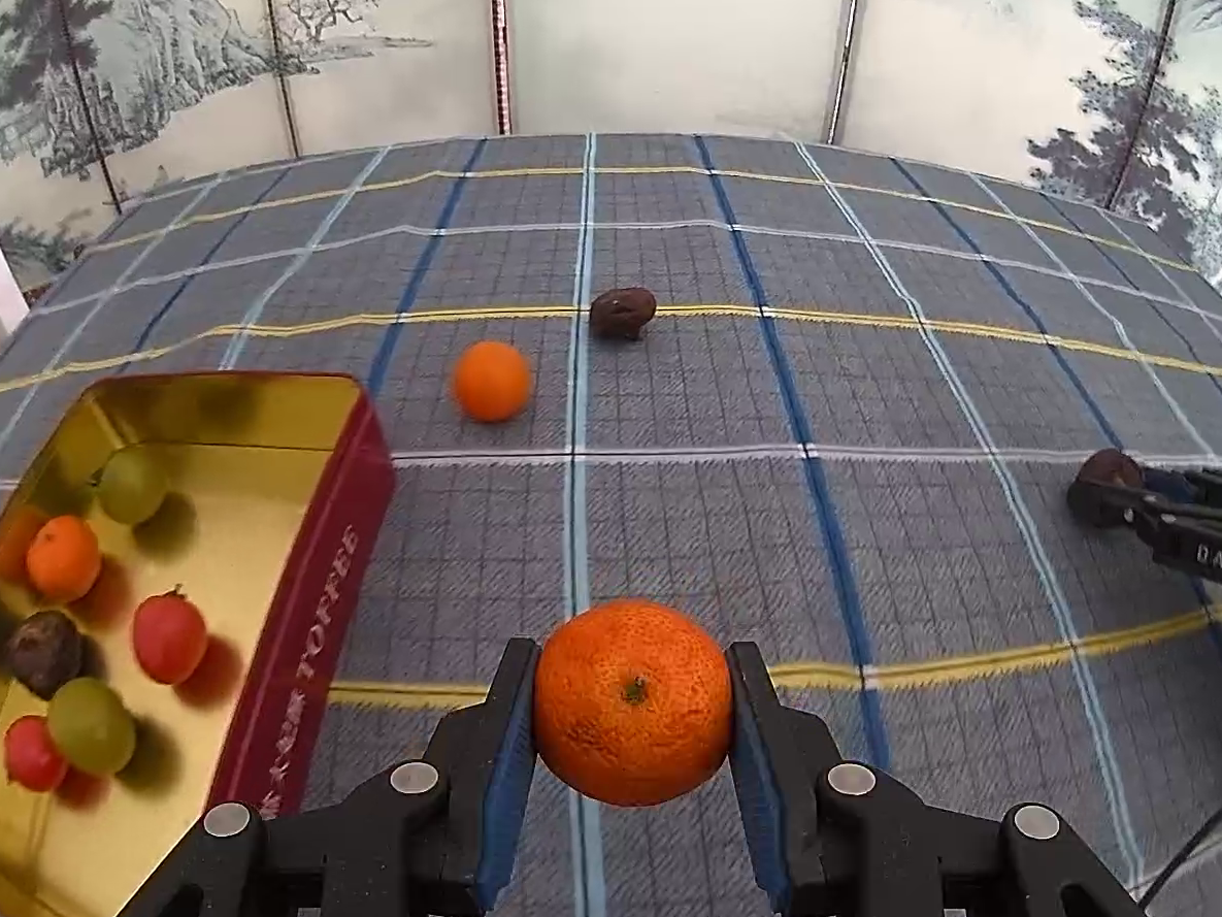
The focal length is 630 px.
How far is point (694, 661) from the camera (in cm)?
9.8
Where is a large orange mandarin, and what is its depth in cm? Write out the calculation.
Position in the image: (628, 680)
Edges: (533, 702), (730, 702)
Size in the image = 730 - 533 = 197 px
Actual size: about 3.1 cm
Depth = focal length * actual size / size in the image = 630 * 3.1 / 197 = 9.9 cm
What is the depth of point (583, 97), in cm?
78.8
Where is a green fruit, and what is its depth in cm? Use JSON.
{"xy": [130, 485], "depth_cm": 22.0}
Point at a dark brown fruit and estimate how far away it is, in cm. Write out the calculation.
Position in the image: (623, 313)
Edges: (590, 314), (654, 314)
Size in the image = 654 - 590 = 64 px
Actual size: about 3.2 cm
Depth = focal length * actual size / size in the image = 630 * 3.2 / 64 = 31.5 cm
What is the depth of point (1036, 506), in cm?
26.1
